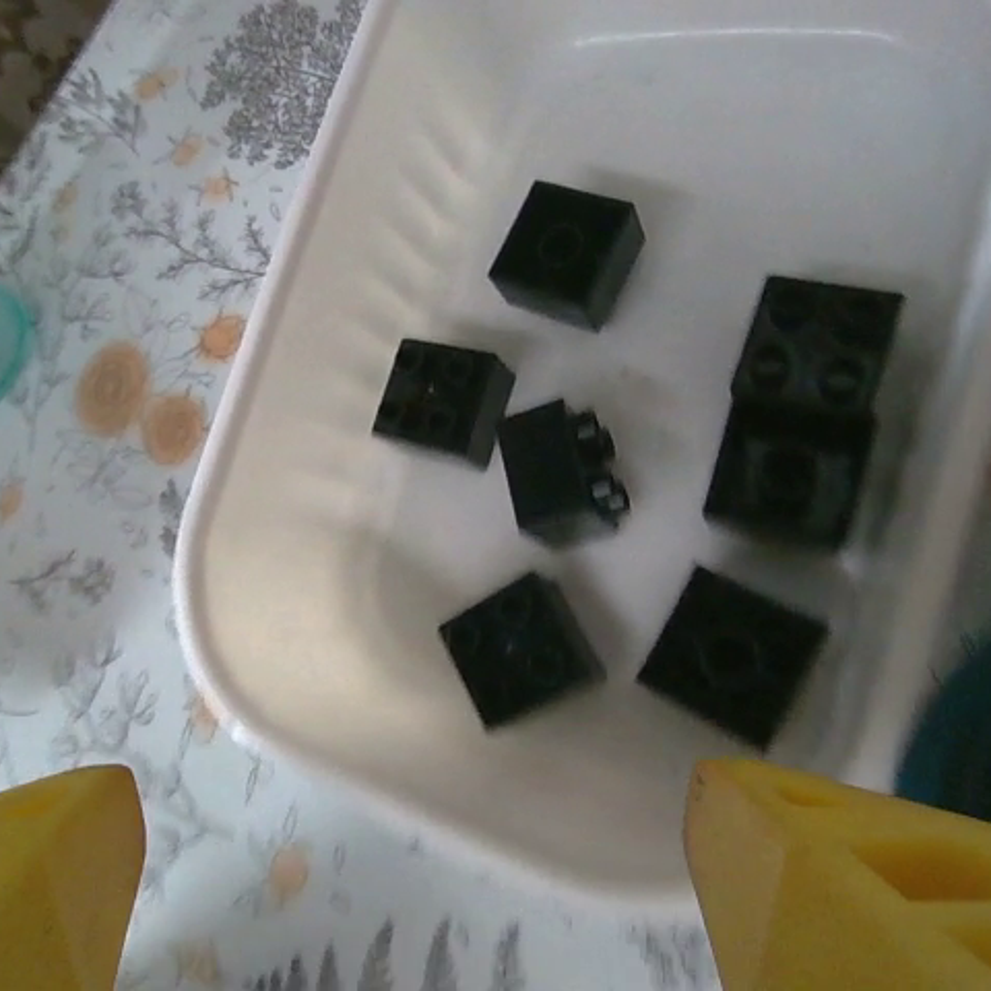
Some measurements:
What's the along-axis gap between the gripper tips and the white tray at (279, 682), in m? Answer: about 0.10 m
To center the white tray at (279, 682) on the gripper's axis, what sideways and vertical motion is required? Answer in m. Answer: left 0.03 m; down 0.06 m
